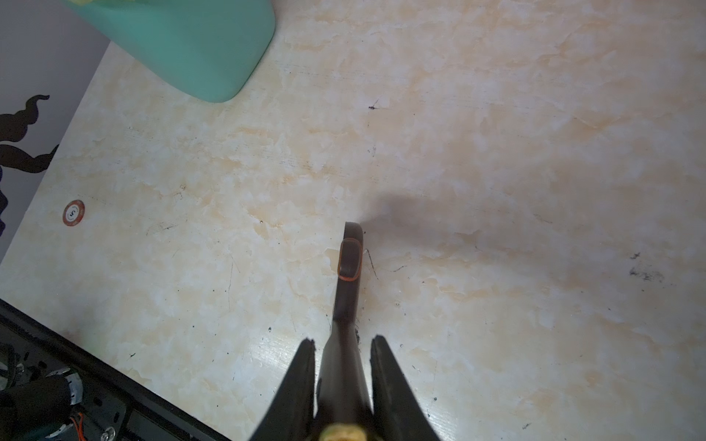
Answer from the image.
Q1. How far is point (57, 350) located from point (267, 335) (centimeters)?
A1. 31.8 cm.

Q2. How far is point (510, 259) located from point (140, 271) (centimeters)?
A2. 47.6 cm.

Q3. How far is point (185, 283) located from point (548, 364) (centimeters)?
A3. 42.3 cm.

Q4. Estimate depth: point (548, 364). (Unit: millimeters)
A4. 236 mm.

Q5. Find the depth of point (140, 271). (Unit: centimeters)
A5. 35.2 cm.

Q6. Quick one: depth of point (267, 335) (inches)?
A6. 11.7 in.

